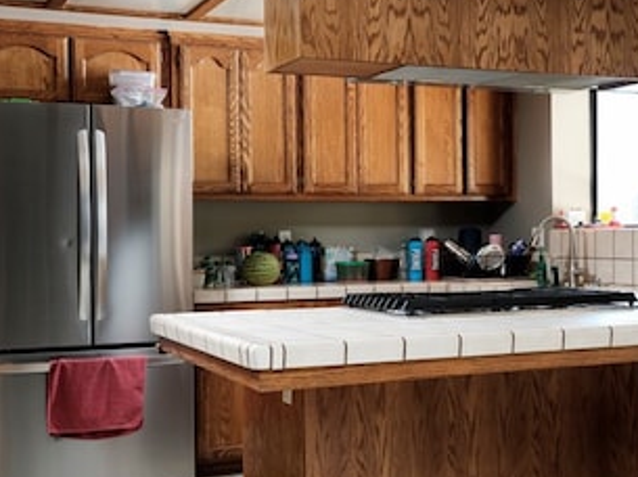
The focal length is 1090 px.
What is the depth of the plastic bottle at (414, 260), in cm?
600.4
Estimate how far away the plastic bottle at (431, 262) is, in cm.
605.5
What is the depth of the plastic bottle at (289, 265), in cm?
577.0
